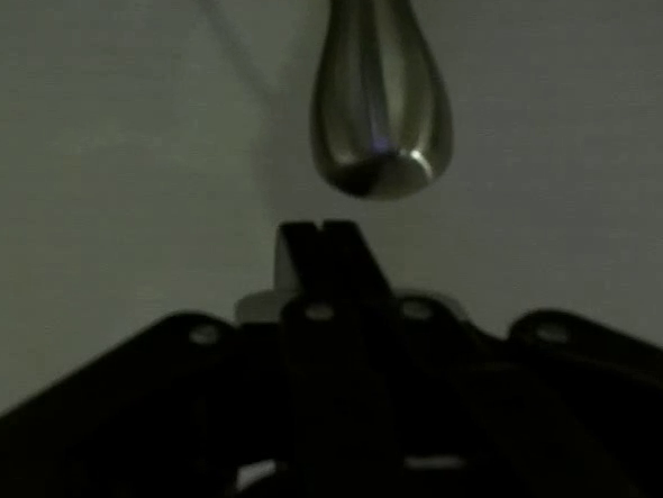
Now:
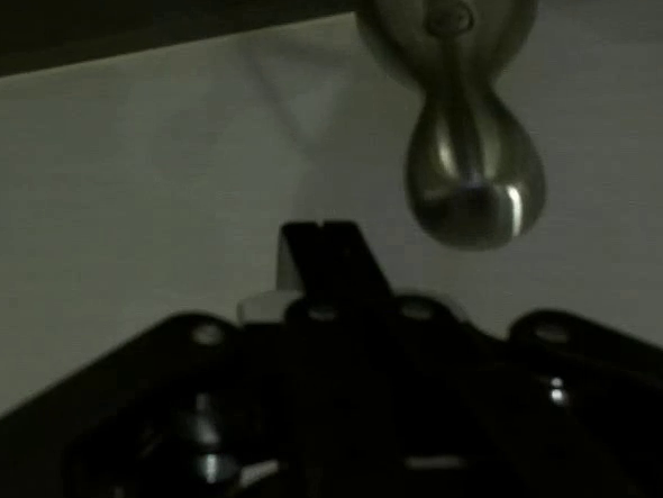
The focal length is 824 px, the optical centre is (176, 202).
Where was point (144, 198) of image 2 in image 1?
[58, 103]
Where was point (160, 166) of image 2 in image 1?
[75, 69]
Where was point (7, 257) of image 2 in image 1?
out of view
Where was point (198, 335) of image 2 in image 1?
on the gripper
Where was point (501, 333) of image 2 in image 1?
on the gripper
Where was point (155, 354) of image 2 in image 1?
on the gripper
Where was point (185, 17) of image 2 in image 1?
out of view
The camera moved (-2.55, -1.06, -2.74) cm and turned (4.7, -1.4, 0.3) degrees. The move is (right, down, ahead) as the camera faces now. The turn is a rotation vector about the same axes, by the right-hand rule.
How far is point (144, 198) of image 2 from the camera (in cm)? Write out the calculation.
Match in image 1: (58, 103)
Lens distortion: small
Without the rotation = (58, 103) rotated by (-4.7, 1.4, -0.3) degrees = (79, 172)
Disparity in x = 79 - 144 = -65 px
Pixels from centre = 79 - 176 = -97 px
Depth = (focal length * move right - pixels from centre * move ahead) / disparity = (824 * (-2.55) - (-97) * (-2.74)) / (-65) = (-2101.2 - 265.78) / (-65) = -2366.98 / (-65) = 36.4 cm
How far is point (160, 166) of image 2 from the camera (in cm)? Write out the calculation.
Match in image 1: (75, 69)
Lens distortion: small
Without the rotation = (75, 69) rotated by (-4.7, 1.4, -0.3) degrees = (96, 138)
Disparity in x = 96 - 160 = -64 px
Pixels from centre = 96 - 176 = -80 px
Depth = (focal length * move right - pixels from centre * move ahead) / disparity = (824 * (-2.55) - (-80) * (-2.74)) / (-64) = (-2101.2 - 219.2) / (-64) = -2320.4 / (-64) = 36.3 cm
